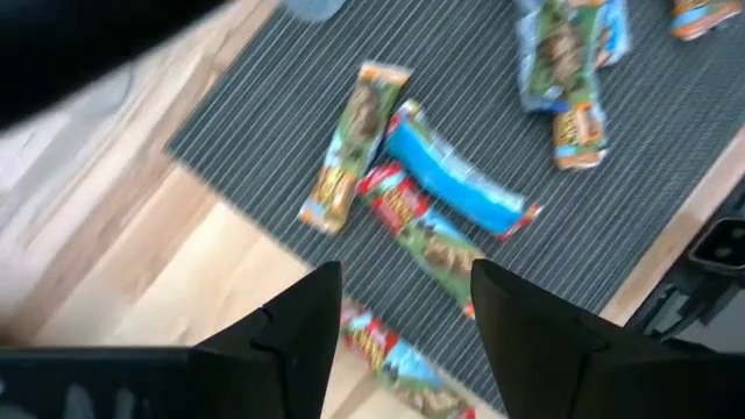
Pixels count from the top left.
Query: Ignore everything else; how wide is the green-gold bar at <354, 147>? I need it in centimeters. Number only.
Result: 3.4
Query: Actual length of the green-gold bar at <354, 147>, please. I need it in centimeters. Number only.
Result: 14.0
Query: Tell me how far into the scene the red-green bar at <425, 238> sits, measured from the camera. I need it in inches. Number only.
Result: 11.2
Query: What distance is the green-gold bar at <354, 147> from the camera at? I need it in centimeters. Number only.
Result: 27.9
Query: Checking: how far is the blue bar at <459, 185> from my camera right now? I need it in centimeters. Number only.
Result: 28.3
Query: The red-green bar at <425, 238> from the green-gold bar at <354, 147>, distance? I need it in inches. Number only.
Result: 3.4
